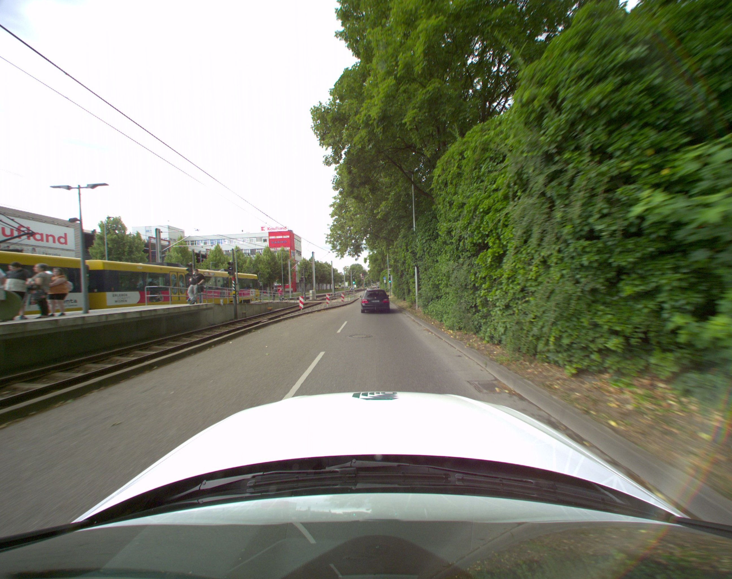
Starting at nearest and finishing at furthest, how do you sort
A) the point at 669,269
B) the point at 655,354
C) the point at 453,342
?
the point at 669,269, the point at 655,354, the point at 453,342

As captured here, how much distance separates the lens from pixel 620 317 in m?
3.36

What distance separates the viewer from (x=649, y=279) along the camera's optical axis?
9.97 feet

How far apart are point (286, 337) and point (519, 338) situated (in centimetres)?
664

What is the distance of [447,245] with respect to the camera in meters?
7.42

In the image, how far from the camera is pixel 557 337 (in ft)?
13.3

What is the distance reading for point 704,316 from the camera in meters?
2.14

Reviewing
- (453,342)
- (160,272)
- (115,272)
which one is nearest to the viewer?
(453,342)

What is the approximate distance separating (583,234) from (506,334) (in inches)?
91.3

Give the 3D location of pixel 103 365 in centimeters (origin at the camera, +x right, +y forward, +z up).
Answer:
(-634, 648, -182)

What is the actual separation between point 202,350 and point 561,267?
794 cm

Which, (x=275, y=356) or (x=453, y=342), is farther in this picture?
(x=453, y=342)

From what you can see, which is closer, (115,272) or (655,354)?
(655,354)

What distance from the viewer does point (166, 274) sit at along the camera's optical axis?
1877cm

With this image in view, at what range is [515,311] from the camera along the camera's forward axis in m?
4.90

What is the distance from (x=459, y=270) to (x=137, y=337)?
1107cm

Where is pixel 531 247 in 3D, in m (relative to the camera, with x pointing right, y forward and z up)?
(2.37, 4.04, 0.59)

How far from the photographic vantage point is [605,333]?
11.4 feet

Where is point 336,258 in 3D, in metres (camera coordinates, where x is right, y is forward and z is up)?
(-3.50, 27.75, 2.95)

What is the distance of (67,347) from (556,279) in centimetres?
1156

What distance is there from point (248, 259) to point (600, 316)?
66601 mm

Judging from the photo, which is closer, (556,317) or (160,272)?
(556,317)

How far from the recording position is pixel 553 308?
3.77 metres
